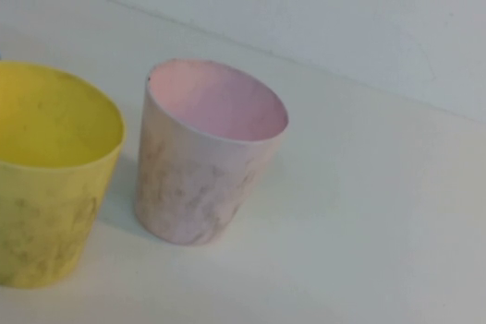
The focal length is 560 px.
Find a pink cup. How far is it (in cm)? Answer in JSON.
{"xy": [205, 151], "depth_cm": 31.1}
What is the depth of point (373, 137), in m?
0.59
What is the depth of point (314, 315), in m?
0.38
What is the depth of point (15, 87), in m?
0.30
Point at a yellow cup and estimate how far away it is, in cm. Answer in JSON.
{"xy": [20, 175], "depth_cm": 24.3}
